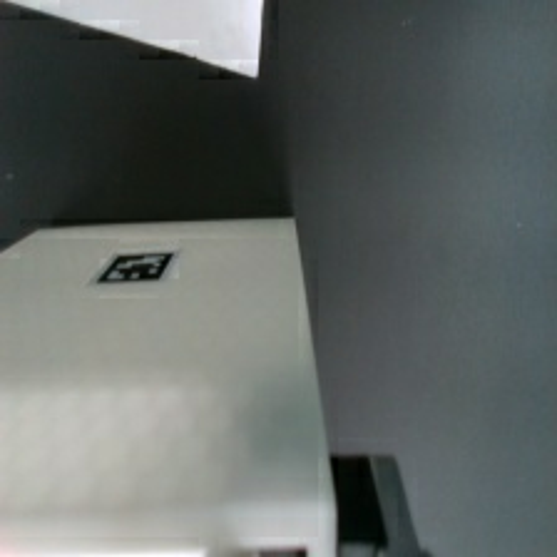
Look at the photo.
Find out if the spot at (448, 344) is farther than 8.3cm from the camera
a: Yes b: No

a

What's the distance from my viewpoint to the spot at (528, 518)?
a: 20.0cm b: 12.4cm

a

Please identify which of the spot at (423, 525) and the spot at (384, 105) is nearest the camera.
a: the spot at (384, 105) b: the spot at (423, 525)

a

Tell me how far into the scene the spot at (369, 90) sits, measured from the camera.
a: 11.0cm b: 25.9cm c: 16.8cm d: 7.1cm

c

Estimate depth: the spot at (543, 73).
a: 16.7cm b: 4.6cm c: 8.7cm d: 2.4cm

a

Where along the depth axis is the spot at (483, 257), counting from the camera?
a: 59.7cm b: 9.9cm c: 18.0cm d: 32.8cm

c

